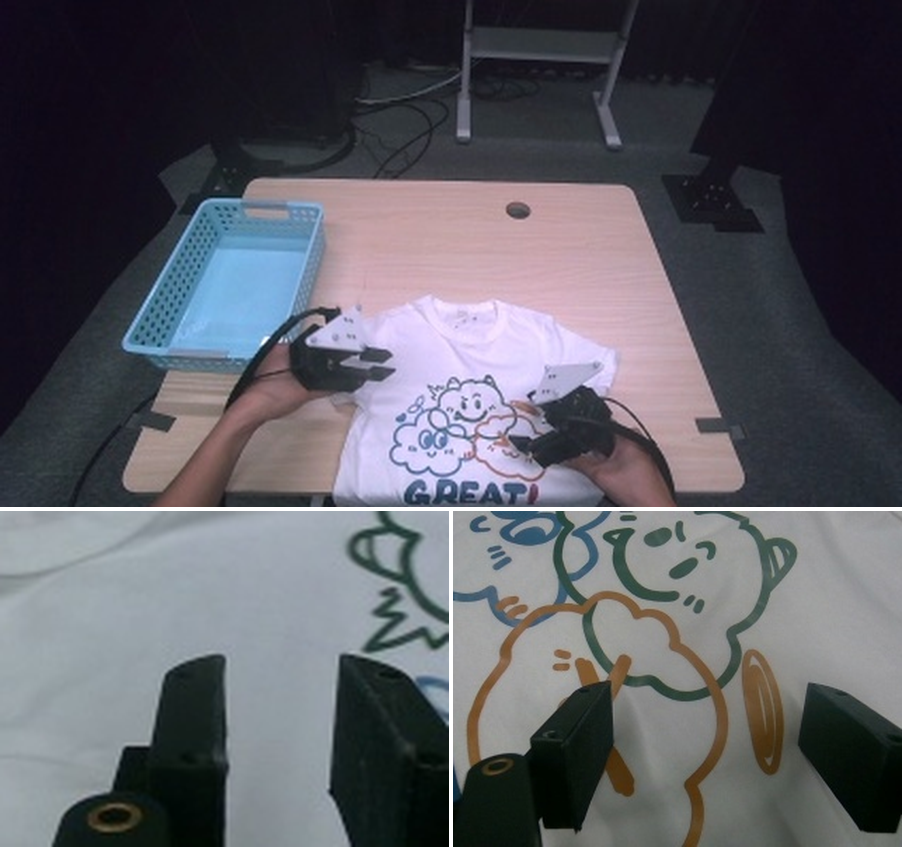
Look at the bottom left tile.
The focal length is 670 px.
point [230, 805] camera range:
174 mm
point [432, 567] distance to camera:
204 mm
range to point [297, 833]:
169 mm
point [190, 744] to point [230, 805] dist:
97 mm
